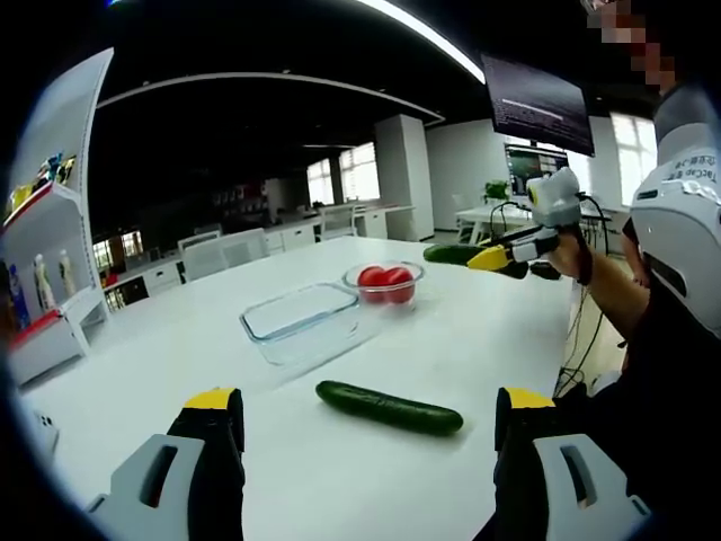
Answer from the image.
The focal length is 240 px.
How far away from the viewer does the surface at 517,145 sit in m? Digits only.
0.71

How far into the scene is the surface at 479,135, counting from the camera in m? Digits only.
3.70

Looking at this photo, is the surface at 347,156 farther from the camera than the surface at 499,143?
Yes

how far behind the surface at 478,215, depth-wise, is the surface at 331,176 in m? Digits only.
3.14

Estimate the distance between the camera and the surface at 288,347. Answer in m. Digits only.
0.32

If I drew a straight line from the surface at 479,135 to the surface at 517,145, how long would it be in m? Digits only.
4.02

